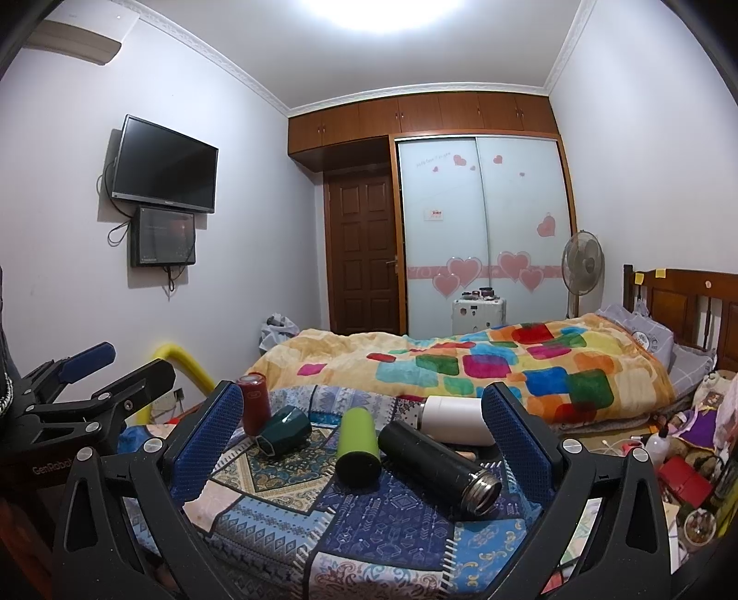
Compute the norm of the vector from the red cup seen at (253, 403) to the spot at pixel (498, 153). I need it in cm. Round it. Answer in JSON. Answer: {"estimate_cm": 244}
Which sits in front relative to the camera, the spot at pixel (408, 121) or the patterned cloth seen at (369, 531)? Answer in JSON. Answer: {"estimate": "patterned cloth seen at (369, 531)"}
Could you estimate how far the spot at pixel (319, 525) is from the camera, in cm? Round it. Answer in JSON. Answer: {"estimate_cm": 26}
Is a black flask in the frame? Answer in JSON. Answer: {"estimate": true}
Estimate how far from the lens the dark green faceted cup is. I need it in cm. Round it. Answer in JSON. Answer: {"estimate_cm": 43}
